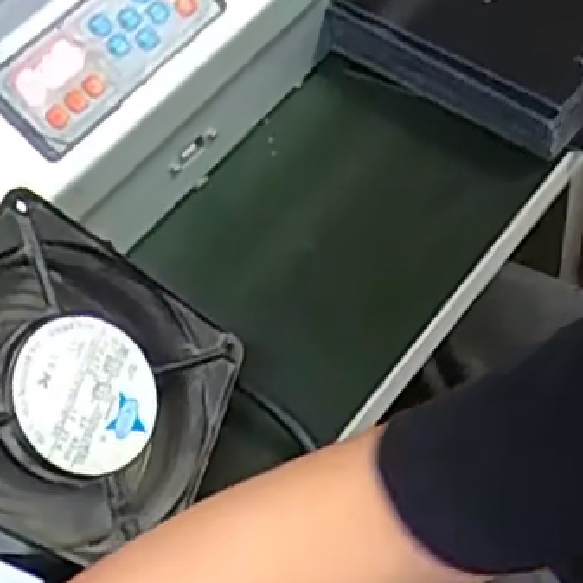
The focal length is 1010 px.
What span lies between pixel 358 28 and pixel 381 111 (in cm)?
4.5

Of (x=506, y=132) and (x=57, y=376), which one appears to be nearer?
(x=57, y=376)

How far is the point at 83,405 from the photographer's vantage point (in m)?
0.385

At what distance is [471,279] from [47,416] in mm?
208

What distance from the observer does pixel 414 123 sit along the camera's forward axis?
53.8 centimetres

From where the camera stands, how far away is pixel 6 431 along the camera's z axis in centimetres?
36.7

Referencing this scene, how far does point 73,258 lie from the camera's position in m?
0.411

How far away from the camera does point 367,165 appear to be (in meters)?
0.535

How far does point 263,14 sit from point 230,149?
0.082 m

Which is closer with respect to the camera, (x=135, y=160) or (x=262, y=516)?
(x=262, y=516)

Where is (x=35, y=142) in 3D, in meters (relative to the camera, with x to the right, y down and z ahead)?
(-0.107, -0.062, 0.440)

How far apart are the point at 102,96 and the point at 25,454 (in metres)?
0.165

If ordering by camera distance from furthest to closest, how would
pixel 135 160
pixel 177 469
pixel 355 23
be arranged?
pixel 355 23, pixel 135 160, pixel 177 469

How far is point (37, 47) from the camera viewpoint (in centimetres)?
43.8

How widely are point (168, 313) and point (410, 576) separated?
16.0 centimetres

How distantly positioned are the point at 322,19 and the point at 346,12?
20 mm

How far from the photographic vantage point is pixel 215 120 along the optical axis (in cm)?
52.2

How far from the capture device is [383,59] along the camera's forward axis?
0.542 meters

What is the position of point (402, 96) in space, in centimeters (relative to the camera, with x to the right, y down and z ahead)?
(5.9, -10.3, 54.2)

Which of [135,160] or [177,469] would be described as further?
[135,160]

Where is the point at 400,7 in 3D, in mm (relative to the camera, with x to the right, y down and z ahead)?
(58, -150, 546)

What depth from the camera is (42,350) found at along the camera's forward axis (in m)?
0.377

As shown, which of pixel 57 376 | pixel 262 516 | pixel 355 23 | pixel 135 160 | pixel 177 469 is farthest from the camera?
pixel 355 23
